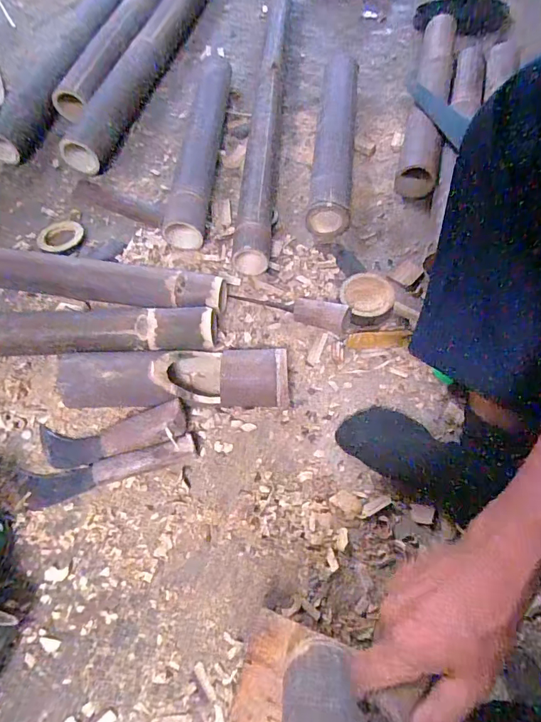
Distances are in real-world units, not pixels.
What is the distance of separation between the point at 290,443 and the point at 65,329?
34.7cm

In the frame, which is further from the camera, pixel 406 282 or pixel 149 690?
pixel 406 282

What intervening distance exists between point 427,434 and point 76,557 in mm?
470

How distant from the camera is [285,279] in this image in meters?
0.708

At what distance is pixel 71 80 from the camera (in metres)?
1.113

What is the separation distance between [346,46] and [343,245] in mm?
596

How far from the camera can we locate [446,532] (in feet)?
1.723

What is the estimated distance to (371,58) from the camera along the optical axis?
101.2cm

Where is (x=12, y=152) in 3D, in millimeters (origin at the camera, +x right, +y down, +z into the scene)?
(-477, -386, 797)

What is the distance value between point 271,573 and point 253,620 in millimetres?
52

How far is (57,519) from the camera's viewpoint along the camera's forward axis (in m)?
0.532

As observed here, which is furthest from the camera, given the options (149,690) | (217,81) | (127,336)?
(217,81)

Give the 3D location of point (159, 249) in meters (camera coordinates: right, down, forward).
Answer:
(-0.188, -0.188, 0.728)

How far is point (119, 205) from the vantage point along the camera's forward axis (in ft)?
2.582

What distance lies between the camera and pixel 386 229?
2.552 ft

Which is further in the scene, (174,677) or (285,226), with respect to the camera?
(285,226)

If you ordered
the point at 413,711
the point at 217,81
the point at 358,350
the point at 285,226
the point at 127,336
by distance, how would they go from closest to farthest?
1. the point at 413,711
2. the point at 127,336
3. the point at 358,350
4. the point at 285,226
5. the point at 217,81

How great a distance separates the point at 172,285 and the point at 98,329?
11.9 cm

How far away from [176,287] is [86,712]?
1.658 feet

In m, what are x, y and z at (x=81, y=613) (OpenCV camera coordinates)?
(-0.215, 0.288, 0.491)

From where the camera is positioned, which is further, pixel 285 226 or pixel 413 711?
pixel 285 226

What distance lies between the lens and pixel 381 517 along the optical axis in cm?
54.0

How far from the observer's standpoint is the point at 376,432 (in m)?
0.590
